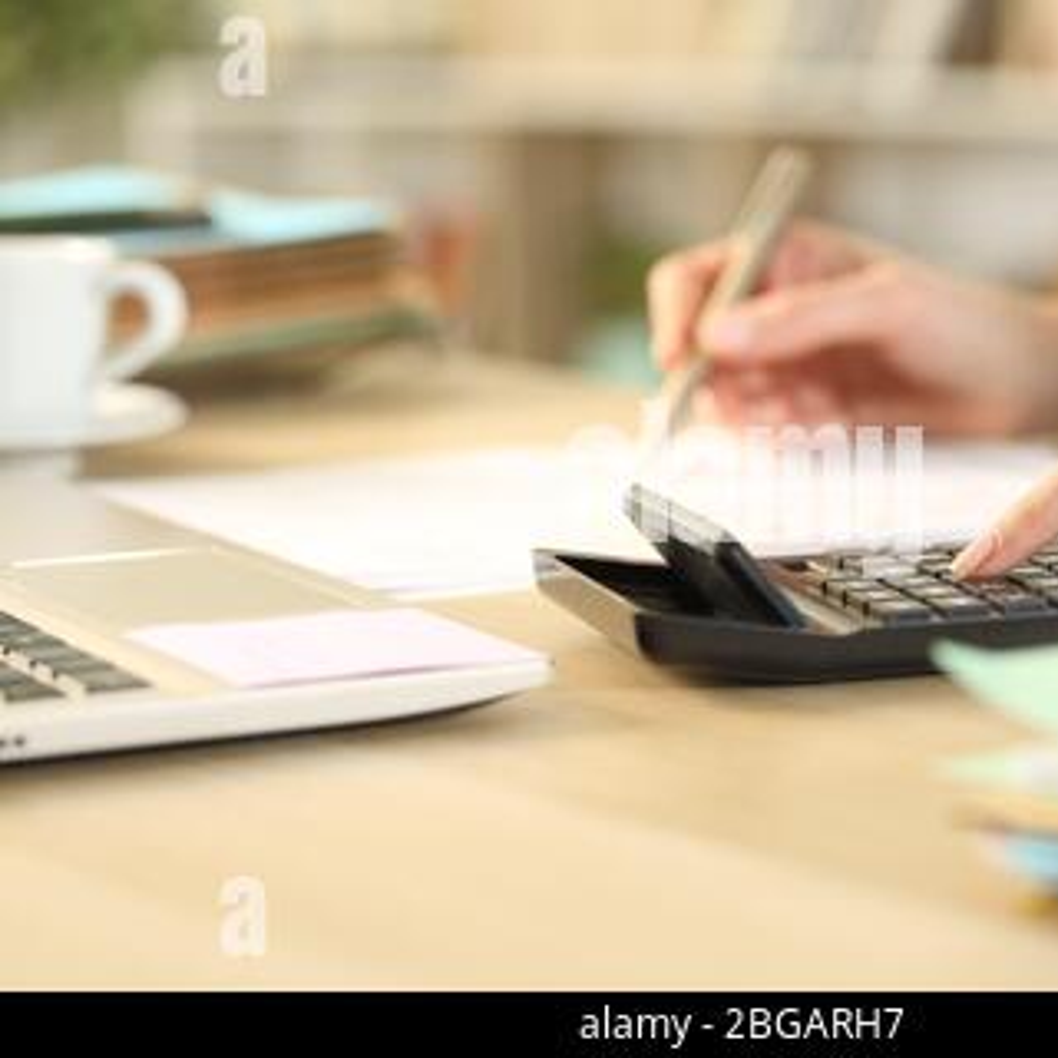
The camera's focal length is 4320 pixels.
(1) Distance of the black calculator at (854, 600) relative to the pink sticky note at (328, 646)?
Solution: 12.9 cm
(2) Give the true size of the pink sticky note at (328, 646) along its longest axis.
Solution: 9.3 cm
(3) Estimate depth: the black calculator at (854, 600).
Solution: 104.5 cm
